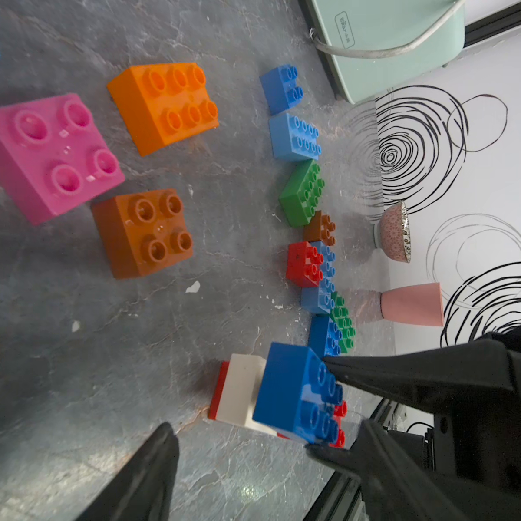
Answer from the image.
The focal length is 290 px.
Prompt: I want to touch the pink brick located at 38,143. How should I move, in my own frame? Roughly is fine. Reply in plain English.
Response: Estimate: 7 cm to the left, 8 cm up and 3 cm forward.

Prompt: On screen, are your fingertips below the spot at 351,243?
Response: Yes.

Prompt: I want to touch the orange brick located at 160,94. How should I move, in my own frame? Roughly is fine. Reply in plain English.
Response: Estimate: 5 cm to the left, 9 cm up and 9 cm forward.

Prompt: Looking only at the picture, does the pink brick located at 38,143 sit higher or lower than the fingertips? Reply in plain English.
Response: The pink brick located at 38,143 is higher in the picture.

